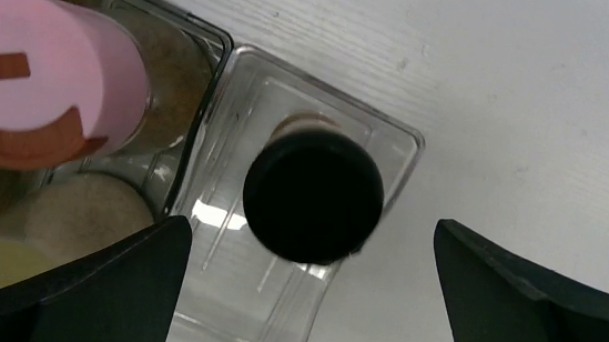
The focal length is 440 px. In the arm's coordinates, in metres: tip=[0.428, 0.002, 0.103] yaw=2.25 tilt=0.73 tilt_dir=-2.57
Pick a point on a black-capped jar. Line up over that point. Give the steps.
Black-capped jar: pixel (311, 198)
Going straight down, the gripper lands at: (312, 226)
Gap right in the image ≈ -0.002 m
Gap up in the image ≈ 0.015 m
Image right, in the arm's axes = (cos(yaw), sin(yaw)) = (cos(2.25), sin(2.25)) = (-0.628, 0.778)
Image up, in the arm's axes = (-sin(yaw), cos(yaw)) = (-0.778, -0.628)
Move = gap right × image right + gap up × image up = -0.002 × (-0.628, 0.778) + 0.015 × (-0.778, -0.628) = (-0.010, -0.011) m
Target = tip + move = (0.428, 0.002) + (-0.010, -0.011) = (0.418, -0.009) m
Distance to move = √((-0.010)² + (-0.011)²) = 0.015 m
Lined up already (within 0.02 m)? 0.015 < 0.02, so yes
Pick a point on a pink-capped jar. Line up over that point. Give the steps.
Pink-capped jar: pixel (44, 76)
Going straight down, the gripper lands at: (312, 226)
Gap right in the image ≈ -0.071 m
Gap up in the image ≈ 0.048 m
Image right, in the arm's axes = (cos(yaw), sin(yaw)) = (cos(2.25), sin(2.25)) = (-0.628, 0.778)
Image up, in the arm's axes = (-sin(yaw), cos(yaw)) = (-0.778, -0.628)
Move = gap right × image right + gap up × image up = -0.071 × (-0.628, 0.778) + 0.048 × (-0.778, -0.628) = (0.007, -0.085) m
Target = tip + move = (0.428, 0.002) + (0.007, -0.085) = (0.435, -0.083) m
Distance to move = √(0.007² + (-0.085)²) = 0.085 m
Lined up already (within 0.02 m)? 0.085 ≥ 0.02, so no
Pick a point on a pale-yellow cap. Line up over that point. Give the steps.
Pale-yellow cap: pixel (0, 264)
Going straight down, the gripper lands at: (312, 226)
Gap right in the image ≈ -0.100 m
Gap up in the image ≈ -0.009 m
Image right, in the arm's axes = (cos(yaw), sin(yaw)) = (cos(2.25), sin(2.25)) = (-0.628, 0.778)
Image up, in the arm's axes = (-sin(yaw), cos(yaw)) = (-0.778, -0.628)
Move = gap right × image right + gap up × image up = -0.100 × (-0.628, 0.778) + (-0.009) × (-0.778, -0.628) = (0.070, -0.072) m
Target = tip + move = (0.428, 0.002) + (0.070, -0.072) = (0.498, -0.070) m
Distance to move = √(0.070² + (-0.072)²) = 0.100 m
Lined up already (within 0.02 m)? 0.100 ≥ 0.02, so no
